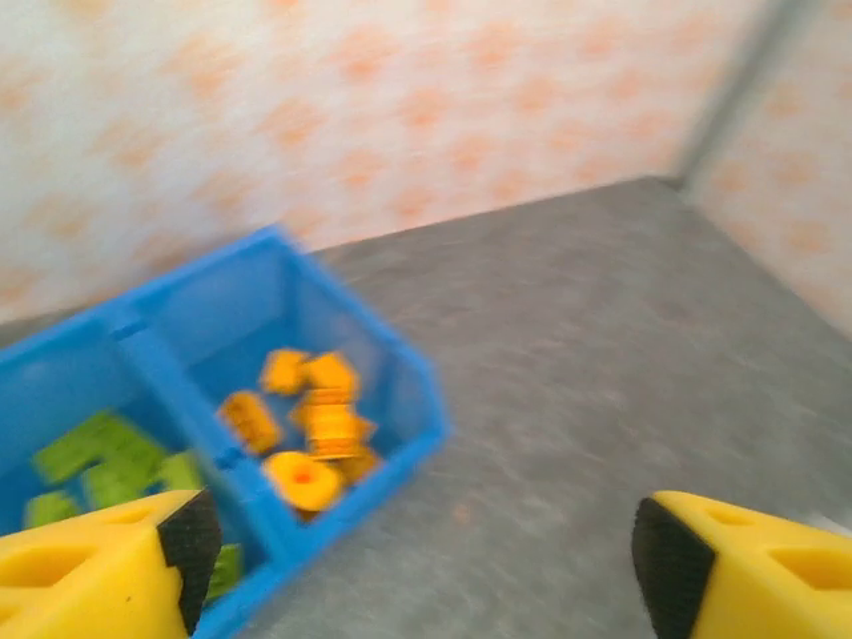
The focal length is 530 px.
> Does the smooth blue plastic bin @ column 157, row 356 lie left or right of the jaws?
From what I can see, left.
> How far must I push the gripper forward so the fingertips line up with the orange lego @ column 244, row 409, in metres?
Looks like 0.30 metres.
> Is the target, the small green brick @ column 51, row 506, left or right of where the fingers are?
Looks like left.
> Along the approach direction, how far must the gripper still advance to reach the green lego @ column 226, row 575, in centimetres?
Close to 18 centimetres.
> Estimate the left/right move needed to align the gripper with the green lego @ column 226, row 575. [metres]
Just about 0.14 metres to the left.
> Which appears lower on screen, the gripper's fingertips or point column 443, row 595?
Point column 443, row 595 is lower in the 2D image.
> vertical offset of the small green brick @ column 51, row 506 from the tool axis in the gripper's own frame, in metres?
The gripper's vertical error to the small green brick @ column 51, row 506, expressed in its own frame, is 0.21 metres down.
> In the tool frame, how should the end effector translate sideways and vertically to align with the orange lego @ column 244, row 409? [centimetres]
The alignment correction needed for the orange lego @ column 244, row 409 in the end effector's frame is 16 centimetres to the left and 19 centimetres down.
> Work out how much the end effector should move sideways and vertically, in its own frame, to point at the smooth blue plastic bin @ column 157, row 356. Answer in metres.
Shift 0.19 metres to the left and 0.12 metres down.
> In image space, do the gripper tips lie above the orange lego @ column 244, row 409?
No.
